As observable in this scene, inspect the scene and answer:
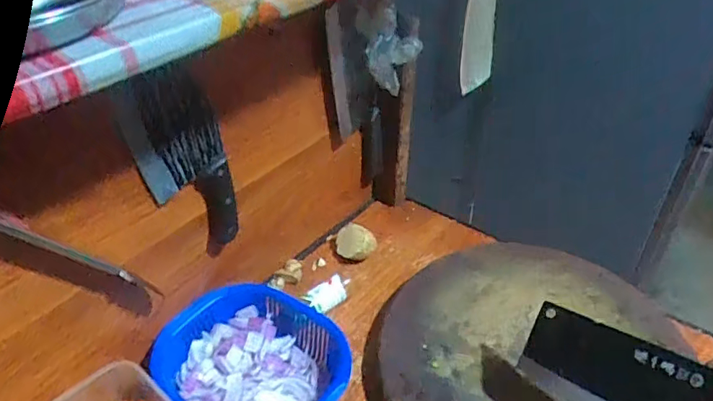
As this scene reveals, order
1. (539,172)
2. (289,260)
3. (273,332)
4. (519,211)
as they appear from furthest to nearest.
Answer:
(519,211) > (539,172) > (289,260) > (273,332)

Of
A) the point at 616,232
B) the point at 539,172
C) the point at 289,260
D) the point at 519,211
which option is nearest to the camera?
the point at 289,260

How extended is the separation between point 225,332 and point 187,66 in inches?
13.35

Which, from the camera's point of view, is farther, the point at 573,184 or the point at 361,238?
the point at 573,184

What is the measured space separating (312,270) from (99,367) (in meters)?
0.316

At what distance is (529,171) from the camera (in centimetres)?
105.0

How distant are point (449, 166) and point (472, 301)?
0.479 meters

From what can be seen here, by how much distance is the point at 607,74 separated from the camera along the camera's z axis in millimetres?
822

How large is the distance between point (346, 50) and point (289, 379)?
0.413 meters

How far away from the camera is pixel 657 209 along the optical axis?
1.333 m

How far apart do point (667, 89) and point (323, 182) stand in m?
0.722

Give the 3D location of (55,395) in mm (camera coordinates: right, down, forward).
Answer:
(-322, 209, 546)

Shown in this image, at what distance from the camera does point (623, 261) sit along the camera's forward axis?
1.436 m

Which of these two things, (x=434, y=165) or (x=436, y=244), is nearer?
(x=436, y=244)

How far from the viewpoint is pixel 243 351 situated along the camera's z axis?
624mm

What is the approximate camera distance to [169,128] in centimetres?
50.7

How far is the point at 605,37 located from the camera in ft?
2.381

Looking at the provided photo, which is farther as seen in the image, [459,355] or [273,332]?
[273,332]

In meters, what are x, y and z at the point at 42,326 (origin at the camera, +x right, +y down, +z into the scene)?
(-0.318, 0.127, 0.516)

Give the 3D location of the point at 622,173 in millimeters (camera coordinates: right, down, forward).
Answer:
(601, -61, 1152)

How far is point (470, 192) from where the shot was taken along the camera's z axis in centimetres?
118.5

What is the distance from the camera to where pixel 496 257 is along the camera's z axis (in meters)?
0.716

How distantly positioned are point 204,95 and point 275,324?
0.317m
